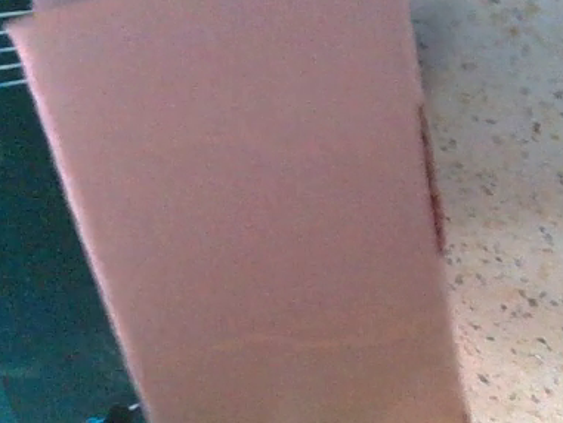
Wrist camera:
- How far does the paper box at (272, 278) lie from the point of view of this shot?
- 7.0 centimeters
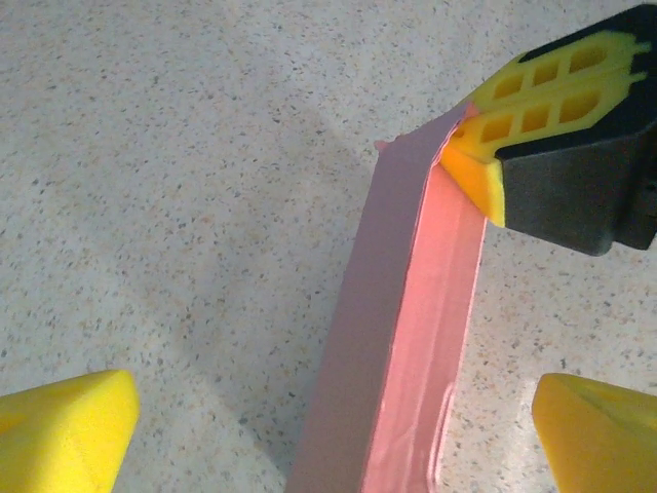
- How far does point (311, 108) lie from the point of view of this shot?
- 28.7 centimeters
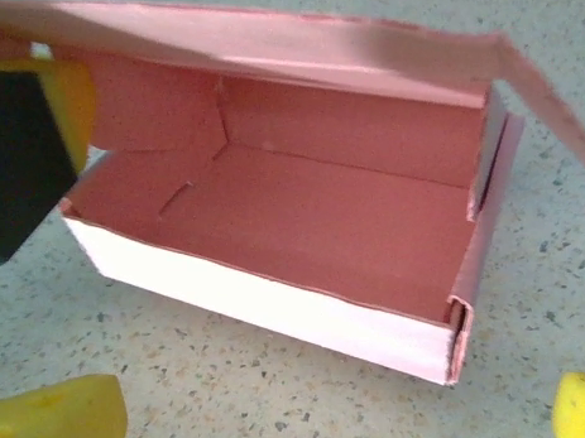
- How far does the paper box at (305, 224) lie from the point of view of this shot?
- 22.4 centimeters
